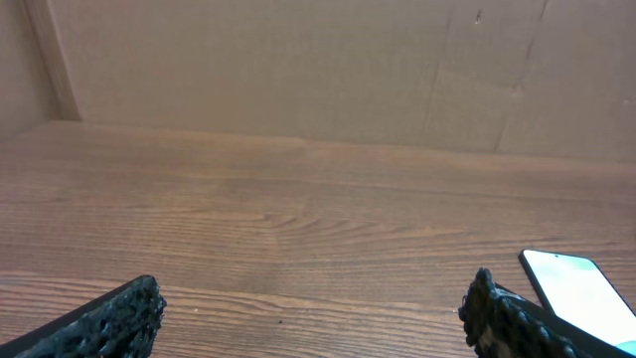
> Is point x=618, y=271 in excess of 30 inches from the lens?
no
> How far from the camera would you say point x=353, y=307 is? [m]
Approximately 0.293 meters.
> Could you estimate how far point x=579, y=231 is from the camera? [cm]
Point x=579, y=231 sits about 41.0 centimeters away.
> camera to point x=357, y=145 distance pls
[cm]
I'd say 60.5 centimeters.
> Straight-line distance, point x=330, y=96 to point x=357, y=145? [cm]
Just about 10.2 centimeters.
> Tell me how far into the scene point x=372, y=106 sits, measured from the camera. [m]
Depth: 0.594 meters.
